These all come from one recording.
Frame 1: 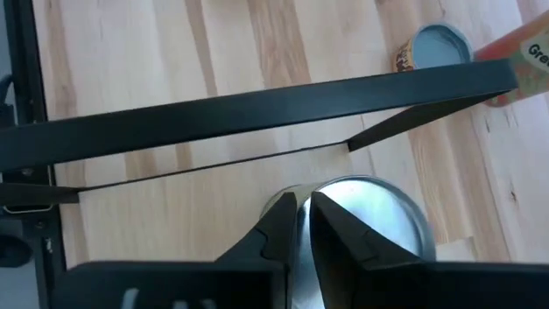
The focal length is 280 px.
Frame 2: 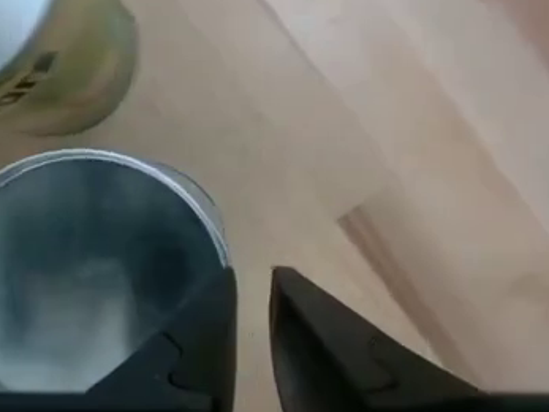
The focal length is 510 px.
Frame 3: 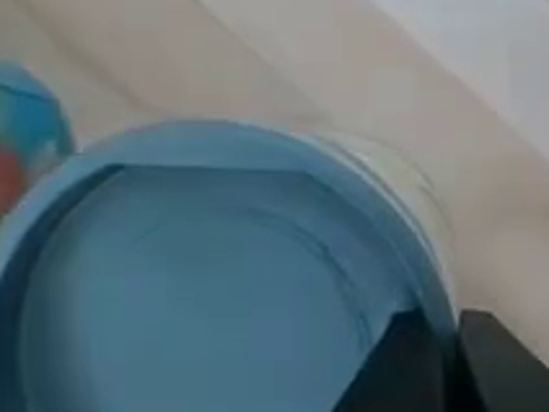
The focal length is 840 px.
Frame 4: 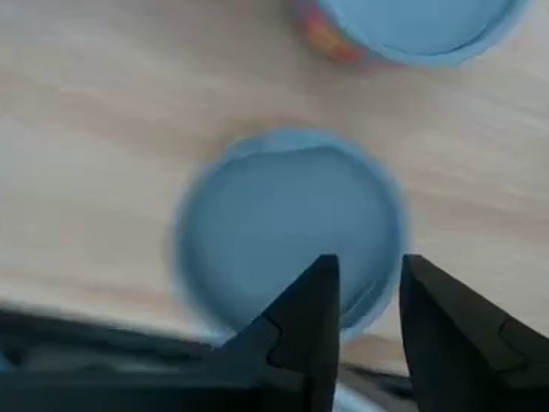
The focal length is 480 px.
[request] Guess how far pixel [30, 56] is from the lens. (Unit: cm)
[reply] 17.1 centimeters.
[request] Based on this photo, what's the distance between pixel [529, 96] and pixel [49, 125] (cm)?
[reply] 18.5 centimeters.
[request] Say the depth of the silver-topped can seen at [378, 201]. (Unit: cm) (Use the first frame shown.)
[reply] 12.3 centimeters.
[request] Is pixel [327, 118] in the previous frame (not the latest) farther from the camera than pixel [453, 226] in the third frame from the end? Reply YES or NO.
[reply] YES.
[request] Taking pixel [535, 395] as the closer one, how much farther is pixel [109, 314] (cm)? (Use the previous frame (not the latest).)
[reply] 4.5 centimeters.
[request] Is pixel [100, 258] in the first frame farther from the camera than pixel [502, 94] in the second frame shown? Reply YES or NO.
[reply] NO.
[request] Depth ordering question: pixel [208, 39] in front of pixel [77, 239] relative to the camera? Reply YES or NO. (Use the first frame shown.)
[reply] NO.
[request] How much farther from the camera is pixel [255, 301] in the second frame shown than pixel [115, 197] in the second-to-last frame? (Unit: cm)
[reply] 9.2 centimeters.
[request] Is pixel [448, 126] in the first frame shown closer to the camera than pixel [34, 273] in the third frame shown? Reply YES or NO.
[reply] NO.
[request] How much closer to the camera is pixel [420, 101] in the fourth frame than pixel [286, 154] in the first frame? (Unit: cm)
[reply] 3.2 centimeters.
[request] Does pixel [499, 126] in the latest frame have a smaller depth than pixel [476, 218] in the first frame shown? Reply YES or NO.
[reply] YES.
